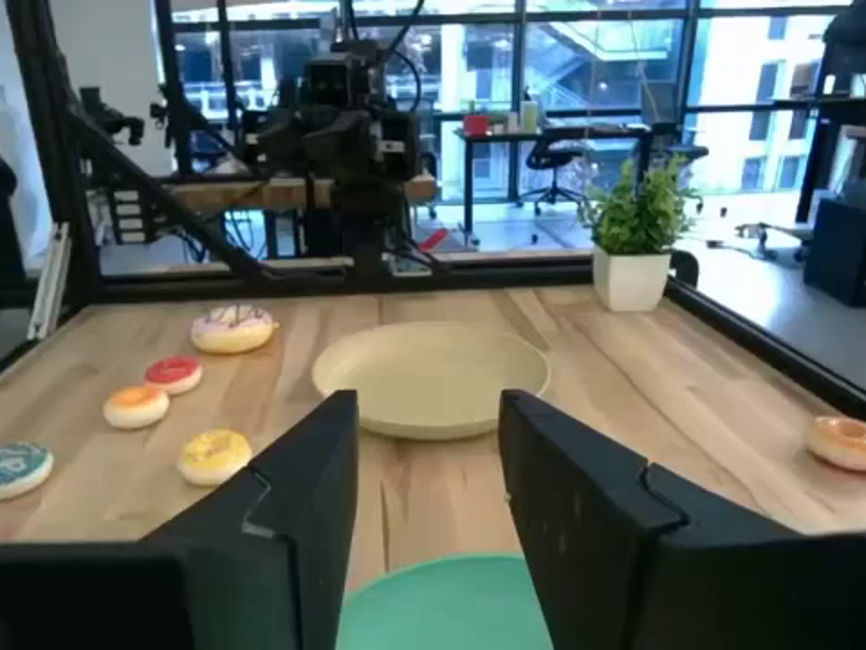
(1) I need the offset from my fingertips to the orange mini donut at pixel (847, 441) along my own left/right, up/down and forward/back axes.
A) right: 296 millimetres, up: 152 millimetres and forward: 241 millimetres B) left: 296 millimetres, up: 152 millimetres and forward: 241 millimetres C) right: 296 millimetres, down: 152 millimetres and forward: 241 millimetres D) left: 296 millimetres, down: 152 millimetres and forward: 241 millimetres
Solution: C) right: 296 millimetres, down: 152 millimetres and forward: 241 millimetres
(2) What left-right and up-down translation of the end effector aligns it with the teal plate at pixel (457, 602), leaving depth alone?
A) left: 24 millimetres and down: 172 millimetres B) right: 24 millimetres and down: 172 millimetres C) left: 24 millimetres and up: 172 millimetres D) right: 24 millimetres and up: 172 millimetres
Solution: B) right: 24 millimetres and down: 172 millimetres
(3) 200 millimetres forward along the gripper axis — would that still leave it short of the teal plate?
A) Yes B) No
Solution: B) No
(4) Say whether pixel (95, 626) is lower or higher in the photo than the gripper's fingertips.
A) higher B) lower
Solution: B) lower
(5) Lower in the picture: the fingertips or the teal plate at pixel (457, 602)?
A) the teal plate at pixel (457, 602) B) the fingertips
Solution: A) the teal plate at pixel (457, 602)
